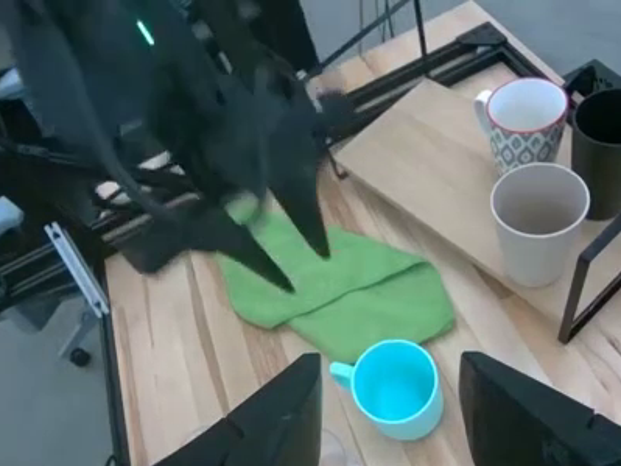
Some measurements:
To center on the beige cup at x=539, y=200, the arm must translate right.
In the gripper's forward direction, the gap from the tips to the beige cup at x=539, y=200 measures 40.7 cm.
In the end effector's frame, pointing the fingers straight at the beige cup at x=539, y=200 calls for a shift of 18.6 cm to the right and 4.5 cm down.
